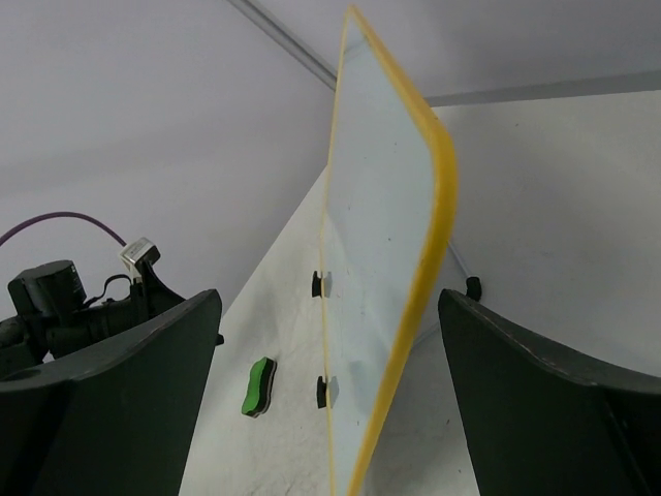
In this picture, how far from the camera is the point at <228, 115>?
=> About 78.0 cm
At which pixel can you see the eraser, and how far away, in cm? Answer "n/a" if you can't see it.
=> <259, 385>, 50.2 cm
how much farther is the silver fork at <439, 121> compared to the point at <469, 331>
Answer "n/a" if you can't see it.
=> n/a
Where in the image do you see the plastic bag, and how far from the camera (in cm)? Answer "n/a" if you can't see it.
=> n/a
